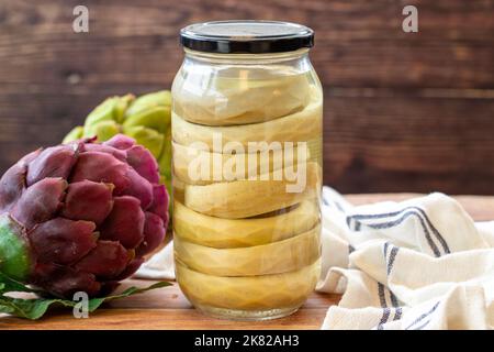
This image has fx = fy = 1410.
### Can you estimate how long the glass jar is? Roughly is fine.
around 18 cm

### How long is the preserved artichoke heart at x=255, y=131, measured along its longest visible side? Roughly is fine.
Approximately 9 cm.

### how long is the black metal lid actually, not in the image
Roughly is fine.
Around 8 cm long.

